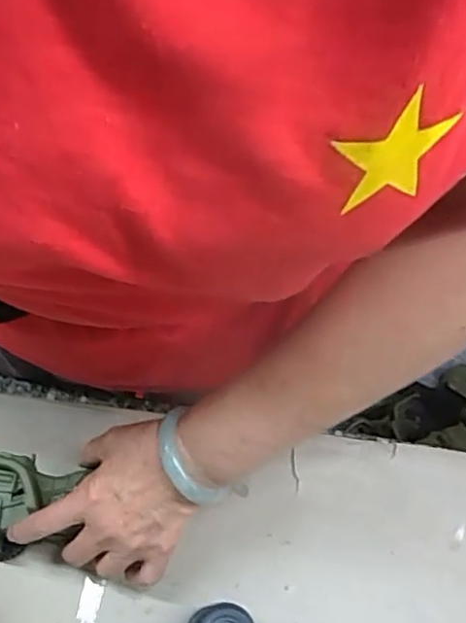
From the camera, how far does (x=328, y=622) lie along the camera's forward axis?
0.484 meters

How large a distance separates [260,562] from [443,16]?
0.417 m

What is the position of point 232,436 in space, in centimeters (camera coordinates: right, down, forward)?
(0.0, 7.5, 37.8)

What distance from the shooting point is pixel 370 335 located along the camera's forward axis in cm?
34.9

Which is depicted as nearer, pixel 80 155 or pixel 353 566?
pixel 80 155

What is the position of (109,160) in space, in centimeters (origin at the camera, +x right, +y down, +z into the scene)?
(-3.8, -4.4, 20.5)

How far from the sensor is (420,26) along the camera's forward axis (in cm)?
18.7

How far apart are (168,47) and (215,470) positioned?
0.267 meters

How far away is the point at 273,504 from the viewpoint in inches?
20.65

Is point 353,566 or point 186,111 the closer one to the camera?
point 186,111

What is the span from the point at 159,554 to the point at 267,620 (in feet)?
0.395

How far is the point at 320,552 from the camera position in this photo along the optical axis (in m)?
0.511

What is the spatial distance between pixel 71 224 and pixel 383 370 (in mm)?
202

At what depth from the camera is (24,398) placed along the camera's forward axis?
55.3 centimetres

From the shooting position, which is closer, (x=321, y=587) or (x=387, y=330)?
(x=387, y=330)

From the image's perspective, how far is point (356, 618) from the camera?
489mm

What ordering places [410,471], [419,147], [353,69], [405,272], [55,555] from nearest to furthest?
1. [353,69]
2. [419,147]
3. [405,272]
4. [55,555]
5. [410,471]

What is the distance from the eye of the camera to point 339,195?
0.723 feet

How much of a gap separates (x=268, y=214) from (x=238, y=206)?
11 millimetres

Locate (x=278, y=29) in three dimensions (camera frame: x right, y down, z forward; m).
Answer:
(0.011, -0.072, 0.190)

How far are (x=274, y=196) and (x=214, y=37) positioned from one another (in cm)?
5.0

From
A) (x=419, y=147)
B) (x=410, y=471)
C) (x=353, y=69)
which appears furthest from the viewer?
(x=410, y=471)

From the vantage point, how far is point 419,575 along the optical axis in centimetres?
51.4
